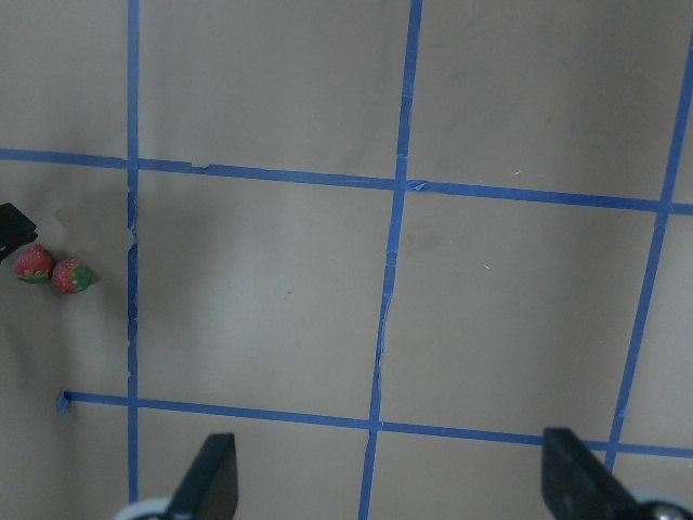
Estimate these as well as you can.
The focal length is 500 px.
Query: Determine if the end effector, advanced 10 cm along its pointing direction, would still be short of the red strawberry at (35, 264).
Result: Yes
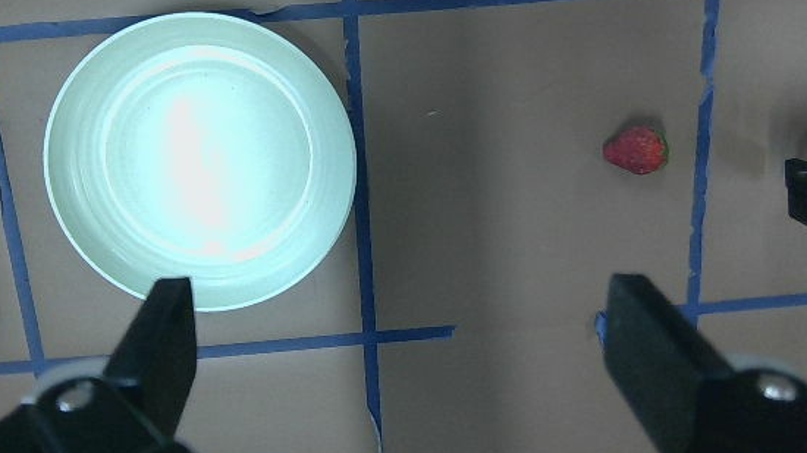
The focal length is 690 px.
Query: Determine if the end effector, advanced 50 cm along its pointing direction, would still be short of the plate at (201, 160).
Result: No
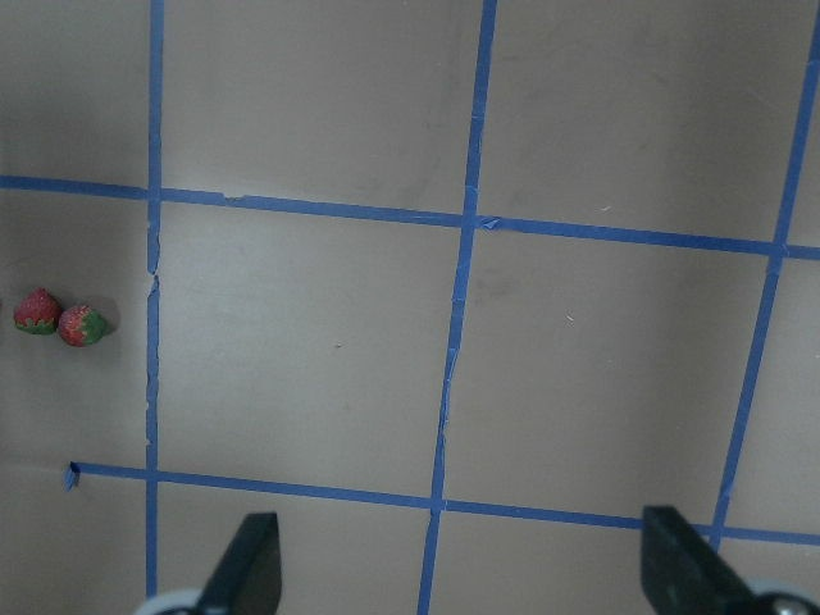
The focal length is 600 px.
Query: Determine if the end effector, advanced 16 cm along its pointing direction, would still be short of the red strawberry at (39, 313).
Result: Yes
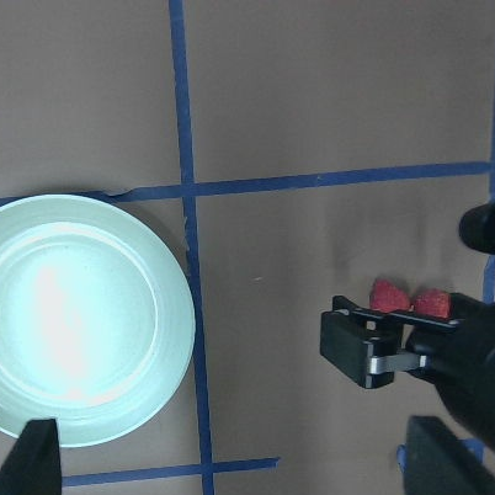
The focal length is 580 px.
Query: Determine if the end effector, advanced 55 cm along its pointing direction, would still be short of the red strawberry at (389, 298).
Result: No
